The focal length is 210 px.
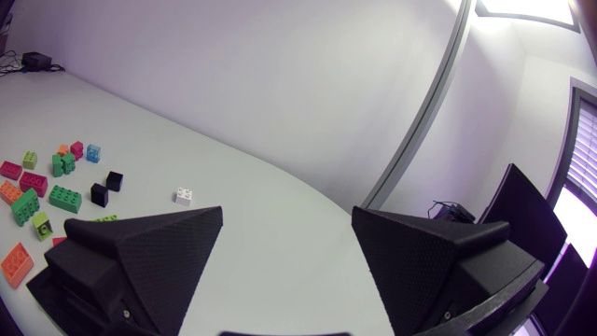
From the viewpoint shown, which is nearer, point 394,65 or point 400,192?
point 394,65

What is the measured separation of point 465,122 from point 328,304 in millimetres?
1229

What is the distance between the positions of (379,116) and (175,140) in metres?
0.81

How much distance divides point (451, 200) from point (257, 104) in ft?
4.51

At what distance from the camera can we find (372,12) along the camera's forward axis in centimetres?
68.4

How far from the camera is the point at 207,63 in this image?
0.68m

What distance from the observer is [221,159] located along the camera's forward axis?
2.188 feet

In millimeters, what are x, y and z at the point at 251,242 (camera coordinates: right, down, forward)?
(-79, 171, 400)

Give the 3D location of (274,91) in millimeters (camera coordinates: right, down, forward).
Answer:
(-59, -243, 764)

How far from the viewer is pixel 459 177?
42.39 inches

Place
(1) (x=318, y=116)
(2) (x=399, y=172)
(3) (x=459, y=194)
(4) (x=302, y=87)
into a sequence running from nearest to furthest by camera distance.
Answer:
1. (2) (x=399, y=172)
2. (4) (x=302, y=87)
3. (1) (x=318, y=116)
4. (3) (x=459, y=194)

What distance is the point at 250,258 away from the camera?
1.177 ft

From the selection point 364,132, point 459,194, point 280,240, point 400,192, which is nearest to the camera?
point 280,240

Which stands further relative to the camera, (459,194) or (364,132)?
(459,194)

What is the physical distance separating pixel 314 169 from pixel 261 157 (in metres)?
0.23

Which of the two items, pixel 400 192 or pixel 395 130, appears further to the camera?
pixel 400 192

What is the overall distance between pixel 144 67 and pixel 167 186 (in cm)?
56.1

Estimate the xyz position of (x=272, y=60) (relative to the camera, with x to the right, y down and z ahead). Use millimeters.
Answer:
(-64, -354, 717)

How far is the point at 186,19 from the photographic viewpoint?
593 millimetres

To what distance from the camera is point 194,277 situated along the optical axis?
0.08m

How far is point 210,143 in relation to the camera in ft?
2.40

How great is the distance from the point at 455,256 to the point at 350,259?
0.53 m

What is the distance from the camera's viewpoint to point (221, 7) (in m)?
0.60
